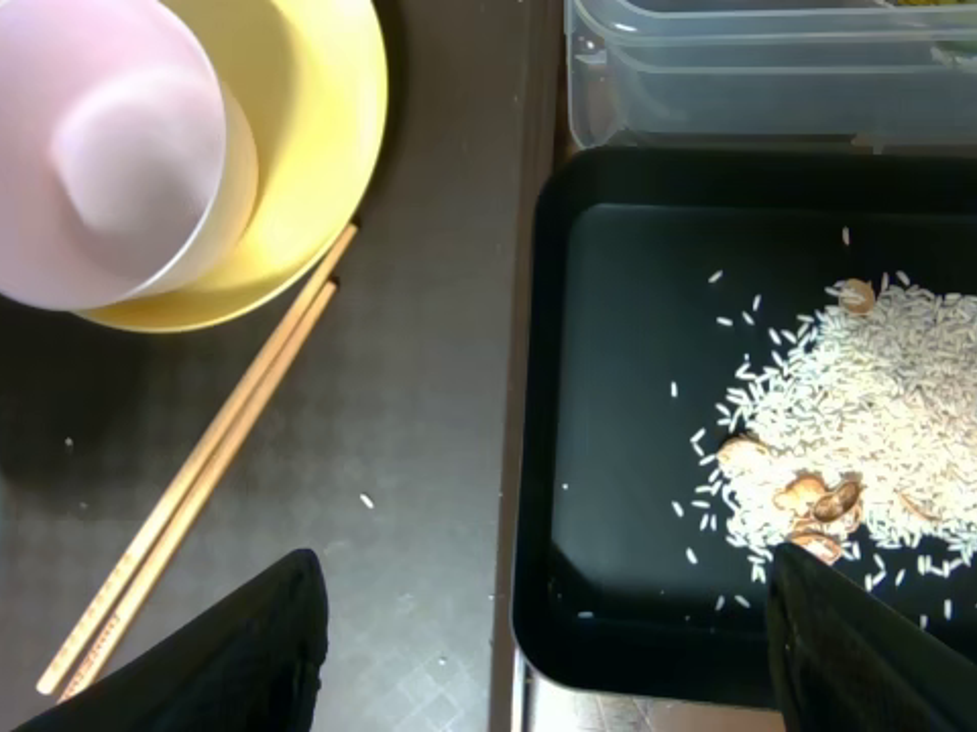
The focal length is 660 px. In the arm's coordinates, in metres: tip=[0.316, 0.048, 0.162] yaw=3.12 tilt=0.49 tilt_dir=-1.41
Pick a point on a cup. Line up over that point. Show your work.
Cup: at (88, 163)
Spot straight below the gripper: (576, 473)
Error right in the image ~ -0.210 m
Error up in the image ~ 0.131 m
Image right, in the arm's axes = (cos(yaw), sin(yaw)) = (cos(3.12), sin(3.12)) = (-1.000, 0.022)
Image up, in the arm's axes = (-sin(yaw), cos(yaw)) = (-0.022, -1.000)
Move = error right * image right + error up * image up = -0.210 * (-1.000, 0.022) + 0.131 * (-0.022, -1.000) = (0.207, -0.136) m
Goal = tip + move = (0.316, 0.048) + (0.207, -0.136) = (0.523, -0.088) m
Distance to move = sqrt(0.207**2 + (-0.136)**2) = 0.248 m
Already lined up (within 0.02 m)? 0.248 >= 0.02, so no
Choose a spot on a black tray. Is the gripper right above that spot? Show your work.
Black tray: at (654, 216)
Spot straight below the gripper: (576, 473)
Error right in the image ~ 0.032 m
Error up in the image ~ 0.103 m
Image right, in the arm's axes = (cos(yaw), sin(yaw)) = (cos(3.12), sin(3.12)) = (-1.000, 0.022)
Image up, in the arm's axes = (-sin(yaw), cos(yaw)) = (-0.022, -1.000)
Move = error right * image right + error up * image up = 0.032 * (-1.000, 0.022) + 0.103 * (-0.022, -1.000) = (-0.034, -0.102) m
Goal = tip + move = (0.316, 0.048) + (-0.034, -0.102) = (0.282, -0.054) m
Distance to move = sqrt((-0.034)**2 + (-0.102)**2) = 0.108 m
Lined up (within 0.02 m)? 0.108 >= 0.02, so no
